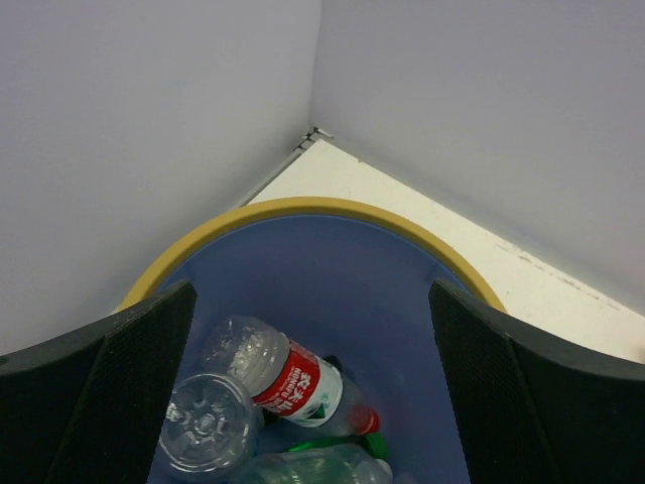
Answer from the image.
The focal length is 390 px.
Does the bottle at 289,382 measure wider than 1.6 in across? Yes
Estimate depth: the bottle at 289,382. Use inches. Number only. 12.5
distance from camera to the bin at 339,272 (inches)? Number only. 13.8
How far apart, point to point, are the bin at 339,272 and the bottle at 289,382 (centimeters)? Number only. 10.1
